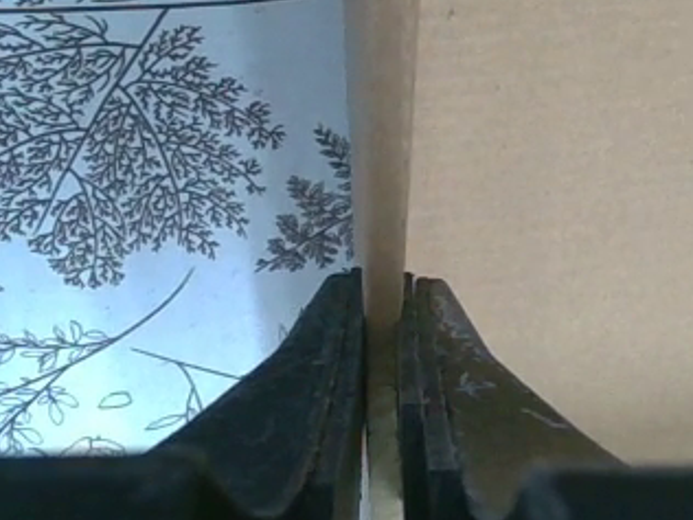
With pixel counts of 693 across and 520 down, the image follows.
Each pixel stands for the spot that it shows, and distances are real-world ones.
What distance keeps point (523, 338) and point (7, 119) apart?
0.11 m

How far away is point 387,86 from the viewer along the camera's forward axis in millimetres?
128

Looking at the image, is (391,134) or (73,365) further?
(73,365)

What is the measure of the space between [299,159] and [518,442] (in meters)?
0.12

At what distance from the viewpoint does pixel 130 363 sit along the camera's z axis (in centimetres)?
20.6

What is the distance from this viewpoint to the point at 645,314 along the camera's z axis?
0.21 meters

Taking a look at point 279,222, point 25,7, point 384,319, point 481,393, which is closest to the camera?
point 481,393

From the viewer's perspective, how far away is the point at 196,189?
0.19 metres

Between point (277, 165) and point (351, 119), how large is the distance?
0.06m

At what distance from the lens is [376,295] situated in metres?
0.13

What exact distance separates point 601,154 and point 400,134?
0.07m

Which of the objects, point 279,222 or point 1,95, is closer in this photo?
point 1,95

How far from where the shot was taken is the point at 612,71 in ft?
0.57

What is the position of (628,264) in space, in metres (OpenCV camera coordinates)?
(0.061, 0.001, 0.199)

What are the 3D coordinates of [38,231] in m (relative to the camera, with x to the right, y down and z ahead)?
(-0.060, -0.006, 0.189)

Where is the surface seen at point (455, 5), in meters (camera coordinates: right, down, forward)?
(0.020, -0.045, 0.164)

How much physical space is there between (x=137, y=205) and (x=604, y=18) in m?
0.10

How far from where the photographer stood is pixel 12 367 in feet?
0.66

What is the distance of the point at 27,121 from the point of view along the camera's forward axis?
179 millimetres

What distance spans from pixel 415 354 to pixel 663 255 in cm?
11.0

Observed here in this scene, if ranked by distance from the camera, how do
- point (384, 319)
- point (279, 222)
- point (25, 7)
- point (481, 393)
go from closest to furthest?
1. point (481, 393)
2. point (384, 319)
3. point (25, 7)
4. point (279, 222)

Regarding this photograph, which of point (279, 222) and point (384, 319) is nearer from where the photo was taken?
point (384, 319)

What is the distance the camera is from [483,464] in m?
0.08
